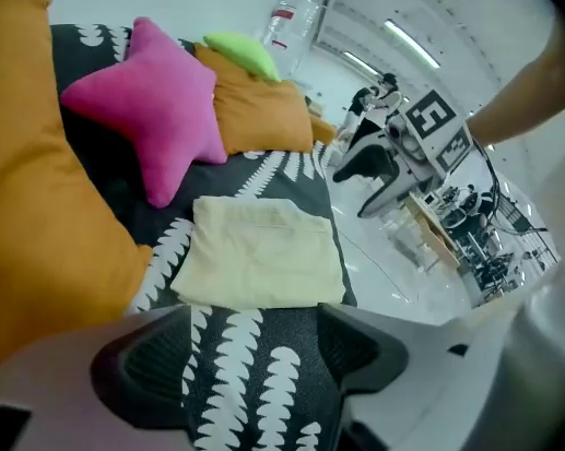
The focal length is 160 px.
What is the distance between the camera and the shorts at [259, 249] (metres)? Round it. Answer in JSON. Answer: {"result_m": 0.26}
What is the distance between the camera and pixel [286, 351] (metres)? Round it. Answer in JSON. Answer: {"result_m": 0.19}
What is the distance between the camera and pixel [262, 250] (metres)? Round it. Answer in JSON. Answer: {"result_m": 0.26}
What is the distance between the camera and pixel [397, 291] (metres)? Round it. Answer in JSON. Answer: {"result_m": 1.27}
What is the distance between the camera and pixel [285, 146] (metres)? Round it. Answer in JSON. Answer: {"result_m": 0.60}
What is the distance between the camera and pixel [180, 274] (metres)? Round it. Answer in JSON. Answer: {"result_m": 0.18}
